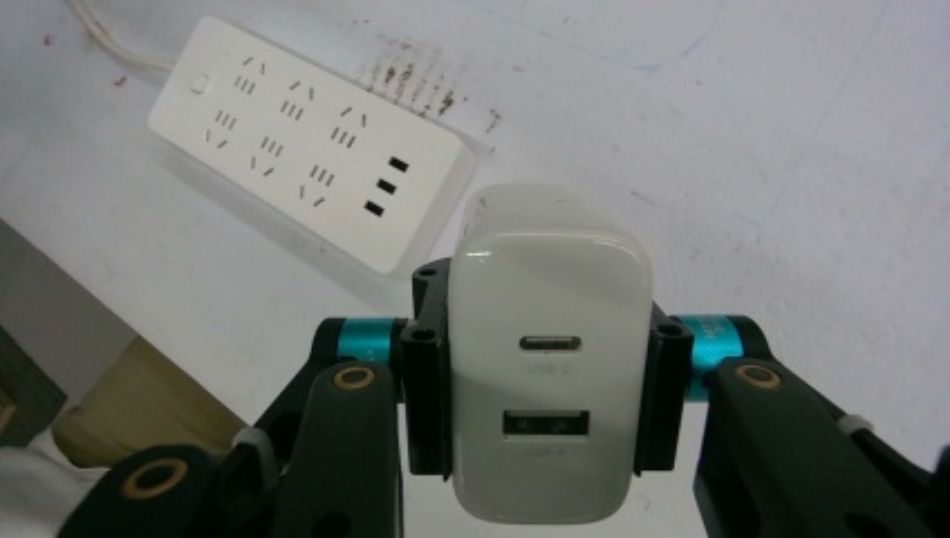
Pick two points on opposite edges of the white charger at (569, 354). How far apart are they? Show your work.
Physical size: about 3.0 cm
Opposite edges: (451, 354), (644, 354)
Size in the image = 644 - 451 = 193 px
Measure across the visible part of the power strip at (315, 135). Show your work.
Physical size: about 8.5 cm
Opposite edges: (277, 208), (344, 81)
Size in the image = sqrt((344 - 277)^2 + (208 - 81)^2) = 144 px
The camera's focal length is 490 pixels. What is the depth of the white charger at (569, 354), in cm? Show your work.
Depth = focal length * physical size / size in the image = 490 * 3.0 / 193 = 7.6 cm
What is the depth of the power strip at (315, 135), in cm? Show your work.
Depth = focal length * physical size / size in the image = 490 * 8.5 / 144 = 28.9 cm
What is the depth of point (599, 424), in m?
0.080
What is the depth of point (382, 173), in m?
0.272
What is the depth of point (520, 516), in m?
0.085
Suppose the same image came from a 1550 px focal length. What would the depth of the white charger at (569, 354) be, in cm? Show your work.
Depth = focal length * physical size / size in the image = 1550 * 3.0 / 193 = 24.1 cm
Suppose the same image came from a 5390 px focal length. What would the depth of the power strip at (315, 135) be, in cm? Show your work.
Depth = focal length * physical size / size in the image = 5390 * 8.5 / 144 = 318.2 cm
